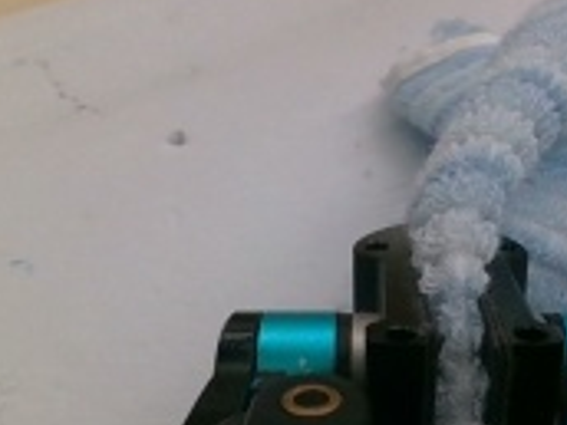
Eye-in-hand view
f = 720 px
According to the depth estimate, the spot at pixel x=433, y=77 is 21 centimeters from the camera.
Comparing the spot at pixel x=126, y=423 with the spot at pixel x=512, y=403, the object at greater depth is the spot at pixel x=126, y=423.
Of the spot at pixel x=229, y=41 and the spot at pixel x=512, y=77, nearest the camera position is the spot at pixel x=512, y=77.
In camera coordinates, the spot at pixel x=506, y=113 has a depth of 16 centimeters.
